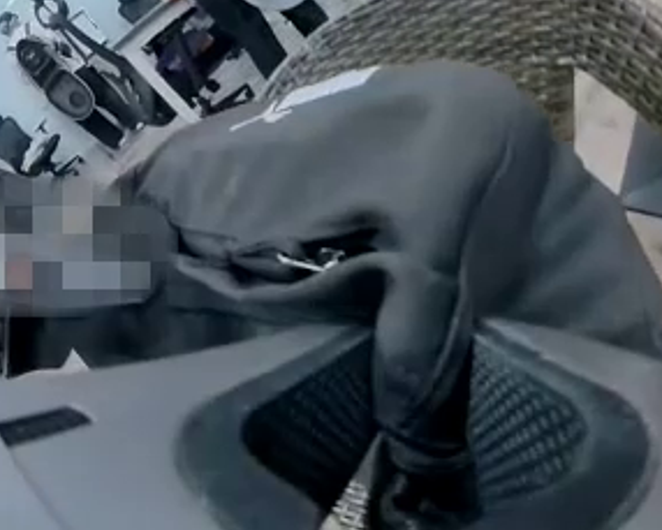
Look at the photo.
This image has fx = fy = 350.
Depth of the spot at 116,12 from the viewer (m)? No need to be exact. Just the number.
3.2
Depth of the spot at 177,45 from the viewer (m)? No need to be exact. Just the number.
1.4
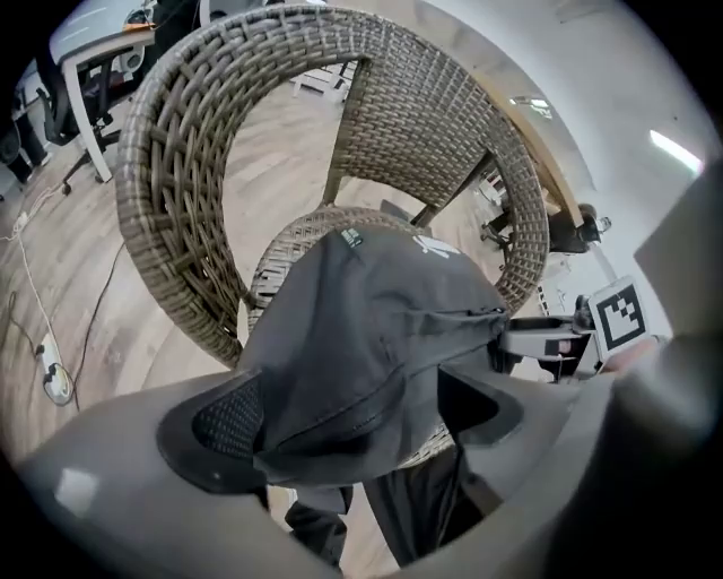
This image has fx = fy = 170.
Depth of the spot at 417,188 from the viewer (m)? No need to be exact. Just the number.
0.3
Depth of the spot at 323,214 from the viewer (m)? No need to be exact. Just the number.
0.3
